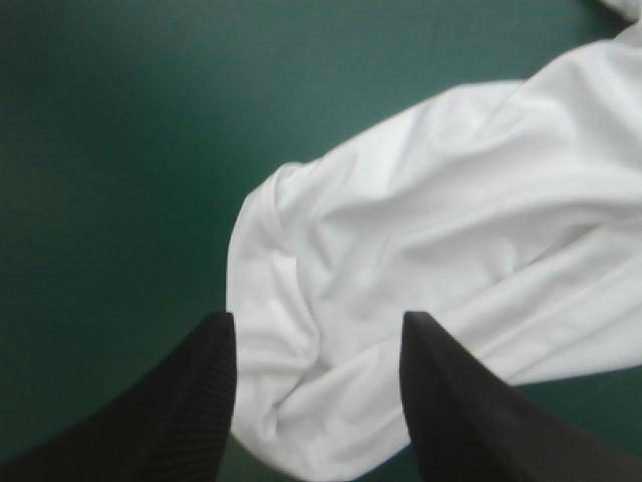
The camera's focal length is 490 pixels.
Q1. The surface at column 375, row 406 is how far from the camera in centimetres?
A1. Roughly 28.1 cm.

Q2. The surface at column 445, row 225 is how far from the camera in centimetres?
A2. Roughly 26.9 cm.

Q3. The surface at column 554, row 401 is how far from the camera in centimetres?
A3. Roughly 27.7 cm.

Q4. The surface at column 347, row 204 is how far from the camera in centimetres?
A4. Roughly 27.3 cm.

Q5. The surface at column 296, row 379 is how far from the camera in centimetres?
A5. Roughly 28.4 cm.

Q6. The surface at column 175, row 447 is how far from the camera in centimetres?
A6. Roughly 7.4 cm.

